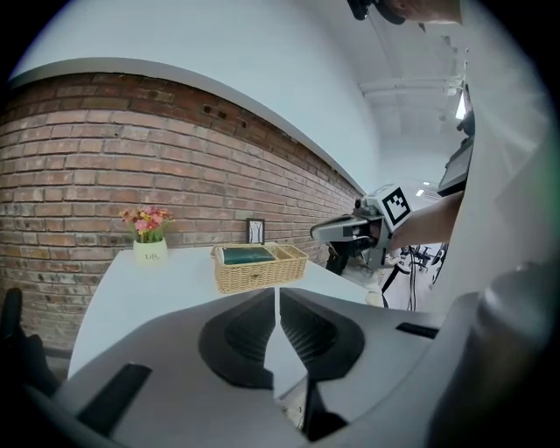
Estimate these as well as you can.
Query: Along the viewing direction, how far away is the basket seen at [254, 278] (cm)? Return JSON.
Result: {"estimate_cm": 35.8}
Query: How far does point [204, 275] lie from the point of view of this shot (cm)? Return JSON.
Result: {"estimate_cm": 37.6}
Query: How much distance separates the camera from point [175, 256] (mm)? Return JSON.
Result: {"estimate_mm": 427}
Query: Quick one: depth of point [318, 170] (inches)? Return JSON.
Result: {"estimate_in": 41.8}
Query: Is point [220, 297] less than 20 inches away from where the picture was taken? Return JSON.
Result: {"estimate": true}
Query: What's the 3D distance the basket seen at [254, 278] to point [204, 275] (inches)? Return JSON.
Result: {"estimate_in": 6.7}
